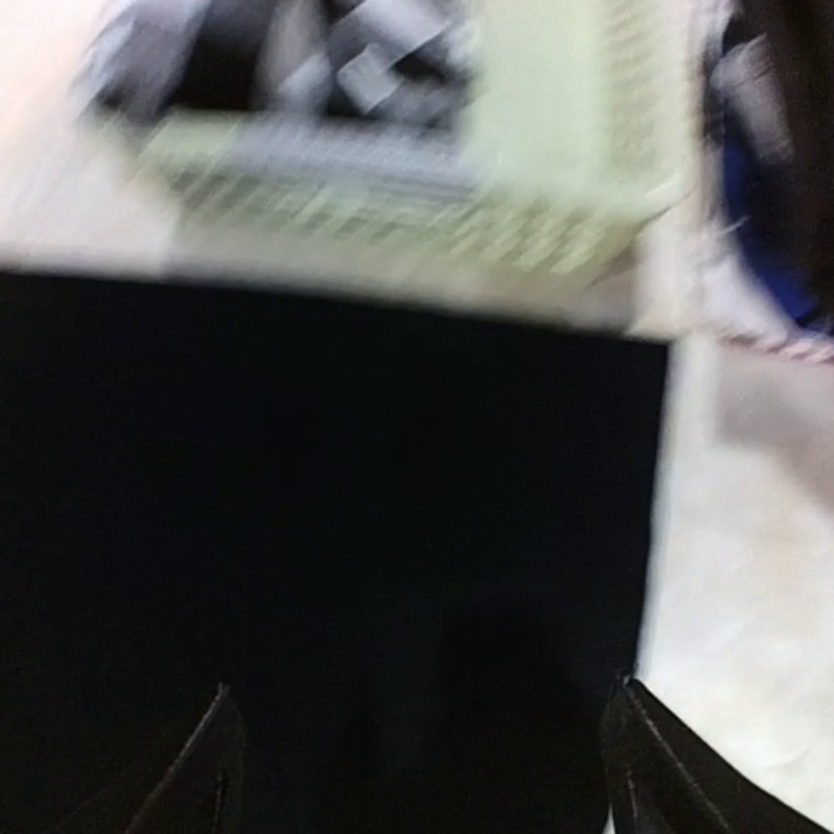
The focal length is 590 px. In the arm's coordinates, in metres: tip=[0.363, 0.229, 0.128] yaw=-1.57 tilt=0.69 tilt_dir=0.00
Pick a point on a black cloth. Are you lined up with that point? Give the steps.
Black cloth: pixel (141, 494)
Where the gripper would land if it went straight down: (424, 642)
Offset right in the picture ≈ -0.112 m
Offset up in the picture ≈ 0.055 m
Picture right, in the arm's axes = (cos(yaw), sin(yaw)) = (cos(-1.57), sin(-1.57)) = (0.001, -1.000)
Picture up, in the arm's axes = (-sin(yaw), cos(yaw)) = (1.000, 0.001)
Move = offset right · picture right + offset up · picture up = -0.112 · (0.001, -1.000) + 0.055 · (1.000, 0.001) = (0.055, 0.112) m
New position = tip + move = (0.363, 0.229) + (0.055, 0.112) = (0.418, 0.341) m
Distance to move = √(0.055² + 0.112²) = 0.125 m
Lined up (within 0.02 m)? 0.125 ≥ 0.02, so no
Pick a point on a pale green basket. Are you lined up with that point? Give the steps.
Pale green basket: pixel (581, 105)
Where the gripper would land if it went straight down: (424, 642)
Offset right in the picture ≈ 0.086 m
Offset up in the picture ≈ 0.243 m
Picture right, in the arm's axes = (cos(yaw), sin(yaw)) = (cos(-1.57), sin(-1.57)) = (0.001, -1.000)
Picture up, in the arm's axes = (-sin(yaw), cos(yaw)) = (1.000, 0.001)
Move = offset right · picture right + offset up · picture up = 0.086 · (0.001, -1.000) + 0.243 · (1.000, 0.001) = (0.243, -0.086) m
New position = tip + move = (0.363, 0.229) + (0.243, -0.086) = (0.606, 0.143) m
Distance to move = √(0.243² + (-0.086)²) = 0.258 m
Lined up (within 0.02 m)? 0.258 ≥ 0.02, so no
